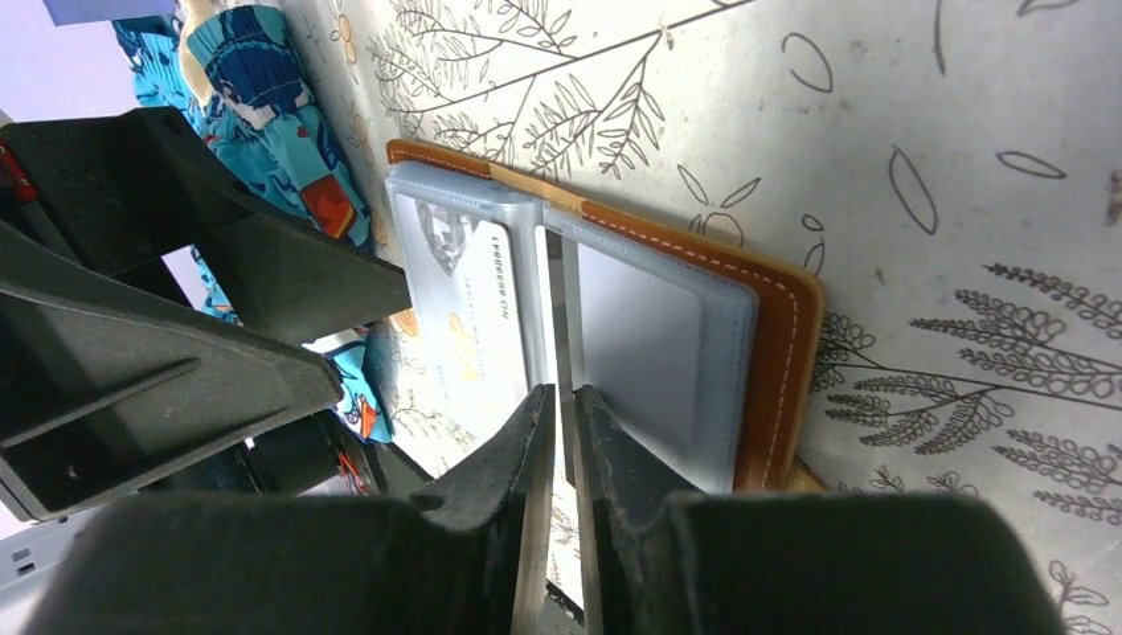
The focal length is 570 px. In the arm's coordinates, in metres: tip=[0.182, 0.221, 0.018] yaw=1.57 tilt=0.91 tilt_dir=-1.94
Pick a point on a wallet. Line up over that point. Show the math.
Wallet: at (695, 318)
Spot straight below the gripper: (582, 383)
Offset right in the picture ≈ 0.034 m
Offset up in the picture ≈ 0.039 m
Picture right, in the arm's axes = (cos(yaw), sin(yaw)) = (cos(1.57), sin(1.57)) = (0.001, 1.000)
Picture up, in the arm's axes = (-sin(yaw), cos(yaw)) = (-1.000, 0.001)
Move = offset right * picture right + offset up * picture up = 0.034 * (0.001, 1.000) + 0.039 * (-1.000, 0.001) = (-0.039, 0.034) m
Target = tip + move = (0.182, 0.221) + (-0.039, 0.034) = (0.143, 0.255) m
Distance to move = sqrt((-0.039)^2 + 0.034^2) = 0.052 m
Already lined up (within 0.02 m)? 0.052 >= 0.02, so no
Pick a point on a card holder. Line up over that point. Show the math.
Card holder: at (785, 294)
Spot straight below the gripper: (582, 383)
Offset right in the picture ≈ 0.047 m
Offset up in the picture ≈ 0.047 m
Picture right, in the arm's axes = (cos(yaw), sin(yaw)) = (cos(1.57), sin(1.57)) = (0.001, 1.000)
Picture up, in the arm's axes = (-sin(yaw), cos(yaw)) = (-1.000, 0.001)
Move = offset right * picture right + offset up * picture up = 0.047 * (0.001, 1.000) + 0.047 * (-1.000, 0.001) = (-0.047, 0.047) m
Target = tip + move = (0.182, 0.221) + (-0.047, 0.047) = (0.135, 0.268) m
Distance to move = sqrt((-0.047)^2 + 0.047^2) = 0.066 m
Already lined up (within 0.02 m)? 0.066 >= 0.02, so no
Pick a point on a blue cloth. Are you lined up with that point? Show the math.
Blue cloth: at (262, 128)
Spot straight below the gripper: (582, 383)
Offset right in the picture ≈ -0.177 m
Offset up in the picture ≈ 0.036 m
Picture right, in the arm's axes = (cos(yaw), sin(yaw)) = (cos(1.57), sin(1.57)) = (0.001, 1.000)
Picture up, in the arm's axes = (-sin(yaw), cos(yaw)) = (-1.000, 0.001)
Move = offset right * picture right + offset up * picture up = -0.177 * (0.001, 1.000) + 0.036 * (-1.000, 0.001) = (-0.036, -0.177) m
Target = tip + move = (0.182, 0.221) + (-0.036, -0.177) = (0.146, 0.044) m
Distance to move = sqrt((-0.036)^2 + (-0.177)^2) = 0.181 m
Lined up (within 0.02 m)? 0.181 >= 0.02, so no
